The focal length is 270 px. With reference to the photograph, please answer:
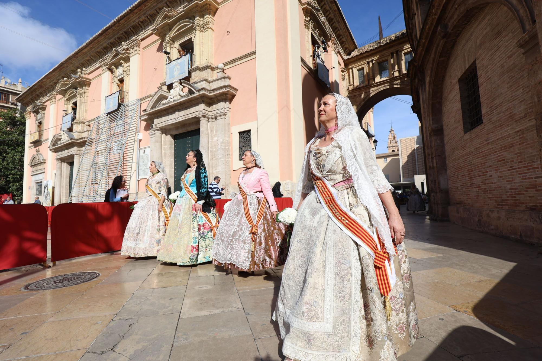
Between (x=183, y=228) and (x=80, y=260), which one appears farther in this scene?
(x=80, y=260)

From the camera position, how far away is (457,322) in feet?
7.17

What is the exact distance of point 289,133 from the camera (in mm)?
9781

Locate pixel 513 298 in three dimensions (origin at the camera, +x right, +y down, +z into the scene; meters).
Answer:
(2.39, 1.16, 2.62)

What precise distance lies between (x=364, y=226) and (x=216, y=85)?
10.5 metres

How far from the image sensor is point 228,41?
37.2ft

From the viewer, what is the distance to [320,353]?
1.54 metres

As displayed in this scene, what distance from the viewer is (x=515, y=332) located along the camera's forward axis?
2.00 m

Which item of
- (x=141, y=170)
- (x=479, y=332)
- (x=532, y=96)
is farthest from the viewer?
(x=141, y=170)

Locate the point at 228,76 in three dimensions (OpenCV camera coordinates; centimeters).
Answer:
(-173, -428, 1095)

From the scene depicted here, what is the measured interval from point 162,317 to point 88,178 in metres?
16.4

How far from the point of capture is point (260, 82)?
10.1m

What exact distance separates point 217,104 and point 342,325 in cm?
1057

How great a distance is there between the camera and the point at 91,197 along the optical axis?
1478 centimetres

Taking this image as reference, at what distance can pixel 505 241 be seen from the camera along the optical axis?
5402 millimetres

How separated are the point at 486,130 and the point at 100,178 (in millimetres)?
17076

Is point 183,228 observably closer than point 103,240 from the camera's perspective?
Yes

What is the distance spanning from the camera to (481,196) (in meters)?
6.95

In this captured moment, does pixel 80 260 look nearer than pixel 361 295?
No

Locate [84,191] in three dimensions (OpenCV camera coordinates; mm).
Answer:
(-10655, 604, 15234)

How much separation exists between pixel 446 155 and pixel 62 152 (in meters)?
22.7

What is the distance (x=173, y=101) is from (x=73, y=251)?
25.9 feet

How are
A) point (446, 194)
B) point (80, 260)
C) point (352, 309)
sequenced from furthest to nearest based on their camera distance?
point (446, 194), point (80, 260), point (352, 309)
